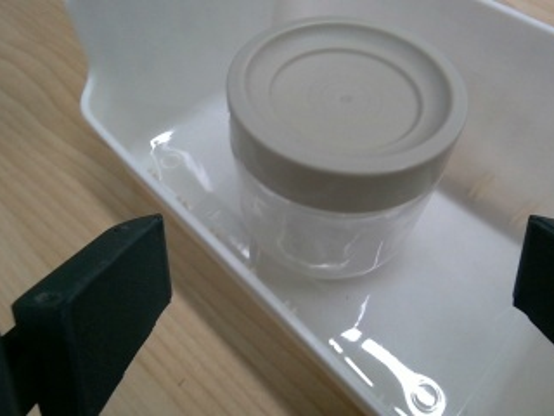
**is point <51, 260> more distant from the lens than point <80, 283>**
yes

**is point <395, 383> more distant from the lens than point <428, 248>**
no

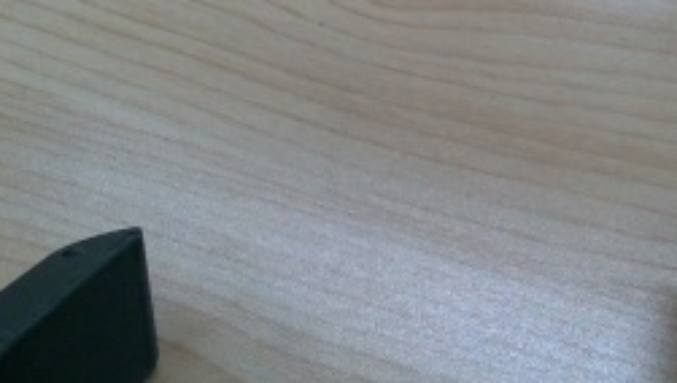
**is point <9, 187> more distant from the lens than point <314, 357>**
yes

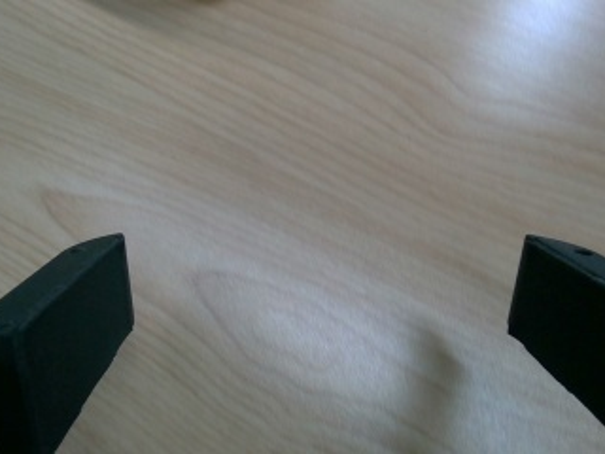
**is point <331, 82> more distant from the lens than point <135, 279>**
yes

